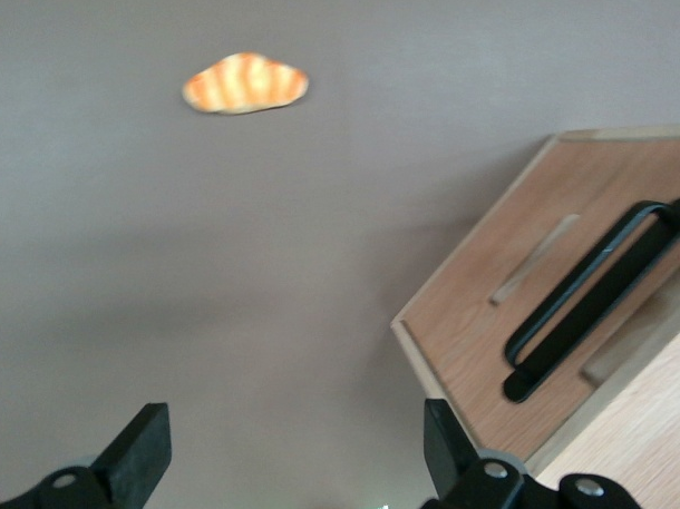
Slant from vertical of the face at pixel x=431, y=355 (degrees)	1 deg
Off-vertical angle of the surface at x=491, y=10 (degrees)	90 deg
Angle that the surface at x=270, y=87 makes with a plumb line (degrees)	79 deg
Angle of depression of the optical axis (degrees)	74 deg
